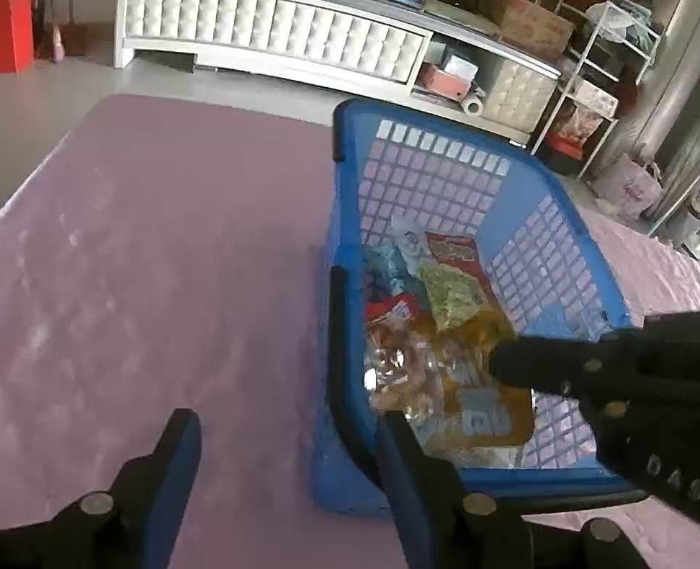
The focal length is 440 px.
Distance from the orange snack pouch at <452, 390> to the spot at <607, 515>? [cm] Best guess: 23.4 cm.
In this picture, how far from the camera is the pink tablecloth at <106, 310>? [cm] The camera is 25.9 cm from the pink tablecloth at <106, 310>.
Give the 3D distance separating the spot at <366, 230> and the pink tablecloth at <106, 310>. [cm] approx 20.7 cm
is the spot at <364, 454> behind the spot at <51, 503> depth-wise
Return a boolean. False
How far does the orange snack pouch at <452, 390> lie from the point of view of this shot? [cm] Somewhere near 17.9 cm.
